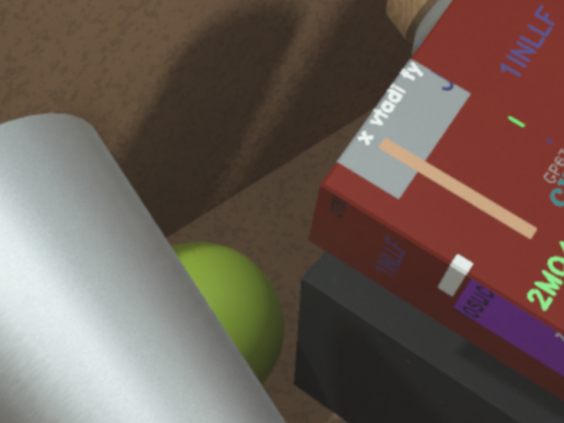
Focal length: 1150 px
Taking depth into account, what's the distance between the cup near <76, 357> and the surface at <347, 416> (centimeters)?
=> 21.4 cm.
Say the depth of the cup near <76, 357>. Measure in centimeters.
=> 25.6 cm.
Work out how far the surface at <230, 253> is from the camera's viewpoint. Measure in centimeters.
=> 43.0 cm.
